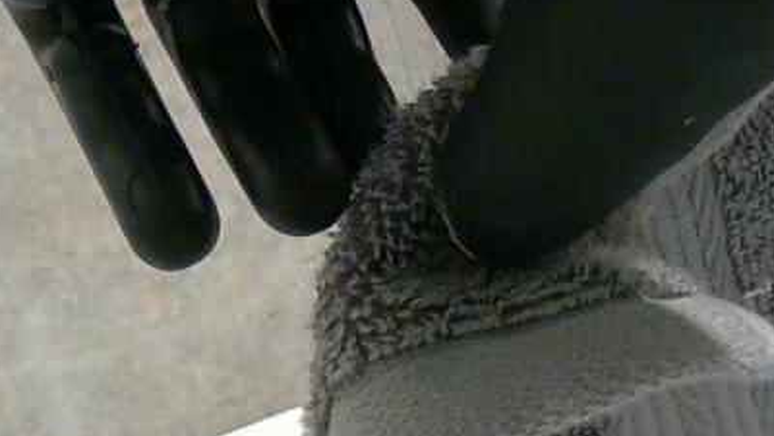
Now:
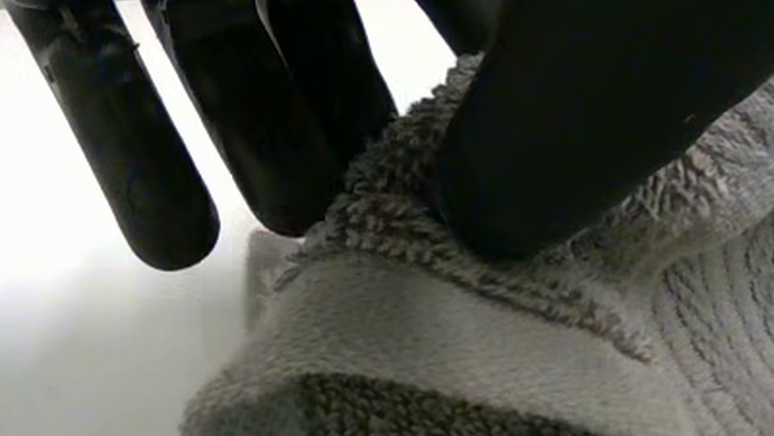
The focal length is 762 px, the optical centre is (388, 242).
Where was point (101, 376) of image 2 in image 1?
out of view
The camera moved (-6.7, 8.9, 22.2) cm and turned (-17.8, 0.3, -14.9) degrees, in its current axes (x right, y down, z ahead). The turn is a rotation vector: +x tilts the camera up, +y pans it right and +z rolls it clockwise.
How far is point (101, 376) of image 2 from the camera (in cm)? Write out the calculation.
In image 1: out of view, so can't triangulate
Estimated depth ≈ 17.4 cm
